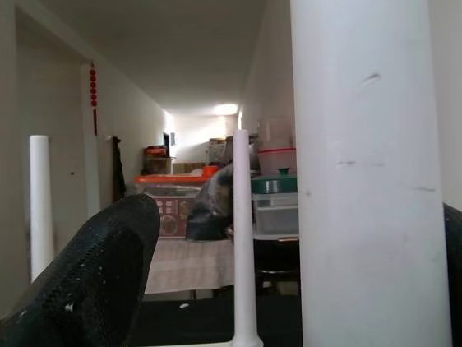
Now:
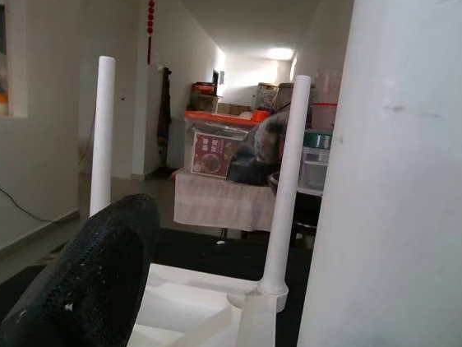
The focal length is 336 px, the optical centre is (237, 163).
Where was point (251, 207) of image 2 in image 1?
[215, 263]
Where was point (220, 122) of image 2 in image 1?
[171, 182]
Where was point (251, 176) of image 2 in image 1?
[210, 231]
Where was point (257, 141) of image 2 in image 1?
[211, 195]
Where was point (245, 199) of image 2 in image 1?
[208, 256]
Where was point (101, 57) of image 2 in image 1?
[32, 137]
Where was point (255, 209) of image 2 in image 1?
[219, 265]
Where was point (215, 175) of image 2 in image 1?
[174, 236]
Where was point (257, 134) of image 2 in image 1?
[210, 189]
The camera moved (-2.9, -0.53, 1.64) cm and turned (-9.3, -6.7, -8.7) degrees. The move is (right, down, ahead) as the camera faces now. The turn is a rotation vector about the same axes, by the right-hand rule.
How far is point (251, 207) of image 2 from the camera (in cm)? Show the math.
In image 1: (215, 263)
Lens distortion: small
With the camera's turn undone = (215, 263) rotated by (9.3, 6.7, 8.7) degrees = (244, 204)
Shift in x = 244 - 251 = -7 px, too small to triangulate
Depth by eye ~ 144.6 cm
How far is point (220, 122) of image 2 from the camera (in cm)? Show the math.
In image 1: (171, 182)
Lens distortion: small
With the camera's turn undone = (171, 182) rotated by (9.3, 6.7, 8.7) degrees = (213, 120)
Shift in x = 213 - 220 = -7 px, too small to triangulate
Depth by eye ~ 142.5 cm
